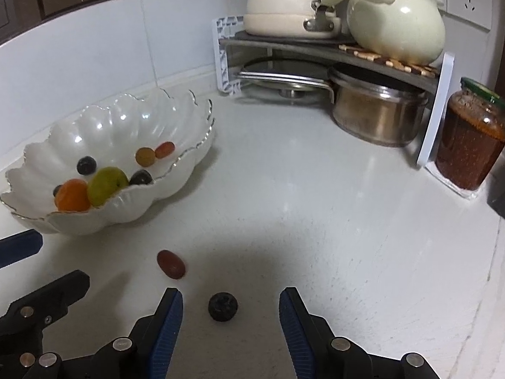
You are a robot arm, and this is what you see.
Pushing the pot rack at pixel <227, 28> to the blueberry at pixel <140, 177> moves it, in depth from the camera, closer
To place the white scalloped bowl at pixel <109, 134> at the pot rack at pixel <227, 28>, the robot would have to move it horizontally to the right in the image.
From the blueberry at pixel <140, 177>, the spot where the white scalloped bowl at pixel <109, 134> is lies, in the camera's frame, 4 in to the left, 4 in up and 4 in forward.
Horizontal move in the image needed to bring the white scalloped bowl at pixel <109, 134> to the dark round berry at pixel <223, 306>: right.
